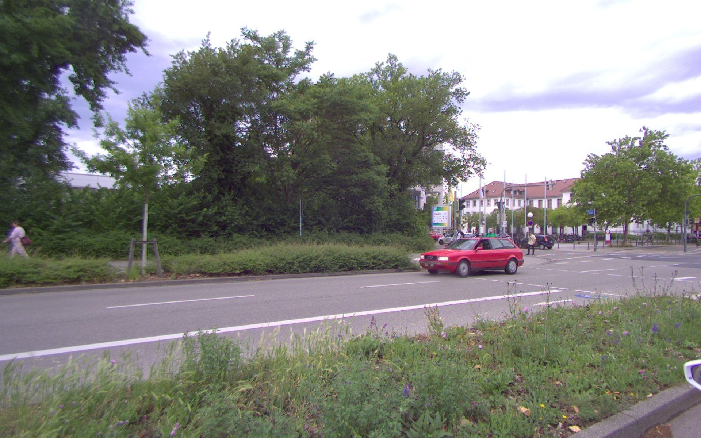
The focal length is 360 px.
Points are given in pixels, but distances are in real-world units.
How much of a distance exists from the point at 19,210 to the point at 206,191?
7.68 metres

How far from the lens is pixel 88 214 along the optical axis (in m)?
15.8

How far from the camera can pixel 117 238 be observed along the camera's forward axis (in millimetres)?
15434

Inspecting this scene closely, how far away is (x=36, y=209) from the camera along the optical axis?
49.6ft

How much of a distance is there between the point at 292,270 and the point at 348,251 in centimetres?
239

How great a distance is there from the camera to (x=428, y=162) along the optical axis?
1220 inches

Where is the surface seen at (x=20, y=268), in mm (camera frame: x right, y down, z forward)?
(-8494, 1142, 9184)

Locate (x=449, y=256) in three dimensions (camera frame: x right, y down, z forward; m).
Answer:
(3.49, 1.22, 13.00)

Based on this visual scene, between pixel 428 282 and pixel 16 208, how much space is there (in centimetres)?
1599

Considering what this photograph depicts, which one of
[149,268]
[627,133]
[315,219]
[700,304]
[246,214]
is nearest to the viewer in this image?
[700,304]

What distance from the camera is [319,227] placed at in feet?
71.6

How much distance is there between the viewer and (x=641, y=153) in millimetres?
39408

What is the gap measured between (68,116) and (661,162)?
57877 mm

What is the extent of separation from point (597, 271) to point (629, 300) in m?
8.72

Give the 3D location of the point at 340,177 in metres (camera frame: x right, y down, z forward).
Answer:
(-0.85, -2.74, 23.23)

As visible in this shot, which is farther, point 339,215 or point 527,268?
point 339,215

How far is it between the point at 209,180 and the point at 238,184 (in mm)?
1686

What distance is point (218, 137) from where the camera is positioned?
740 inches

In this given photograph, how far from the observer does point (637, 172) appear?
38.2 meters

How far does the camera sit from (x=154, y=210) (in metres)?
17.2

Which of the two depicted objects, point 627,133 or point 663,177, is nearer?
point 663,177

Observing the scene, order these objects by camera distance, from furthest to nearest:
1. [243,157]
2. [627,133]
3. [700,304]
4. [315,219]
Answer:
[627,133], [315,219], [243,157], [700,304]

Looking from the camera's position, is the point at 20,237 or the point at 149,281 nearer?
the point at 149,281
